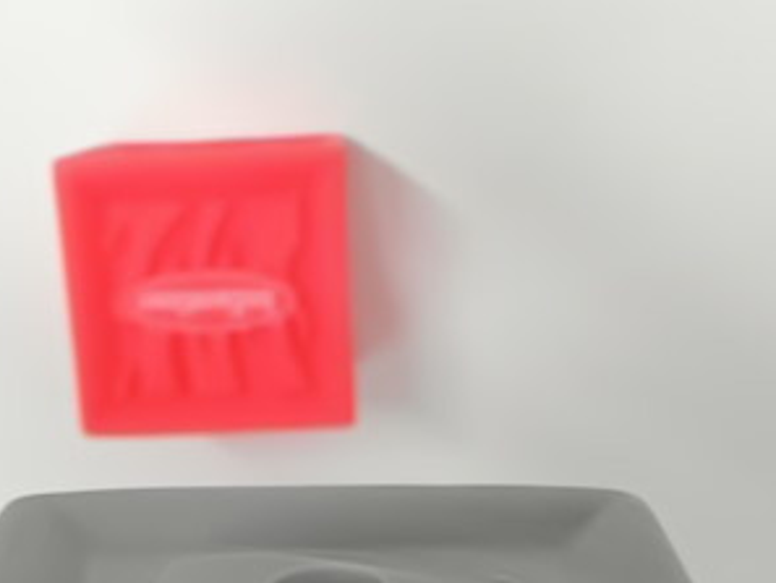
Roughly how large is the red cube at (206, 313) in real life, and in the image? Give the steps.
True size ≈ 5.5 cm
Endpoints: (199, 141), (212, 431)
Size in pixels = sqrt((212 - 199)^2 + (431 - 141)^2) = 290 px
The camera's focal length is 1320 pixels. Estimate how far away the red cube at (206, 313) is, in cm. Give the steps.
Depth = focal length * true size / size in pixels = 1320 * 5.5 / 290 = 25.0 cm
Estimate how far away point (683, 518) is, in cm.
32.0
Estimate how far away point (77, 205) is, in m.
0.25
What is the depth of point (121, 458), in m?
0.32
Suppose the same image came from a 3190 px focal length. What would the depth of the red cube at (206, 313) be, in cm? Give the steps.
Depth = focal length * true size / size in pixels = 3190 * 5.5 / 290 = 60.5 cm
